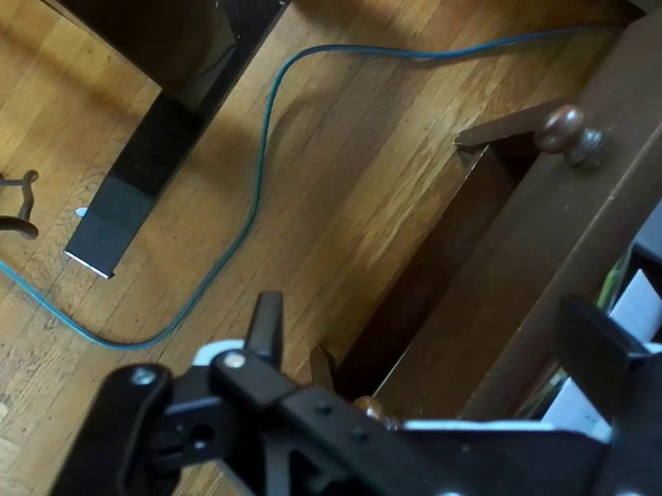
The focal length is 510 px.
> Would rotating the camera to the right push the knob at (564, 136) further from the centre of view?
No.
> If this photo were placed immediately to the left of another photo, would the knob be closer to the join than to this photo's outer edge?
Yes.
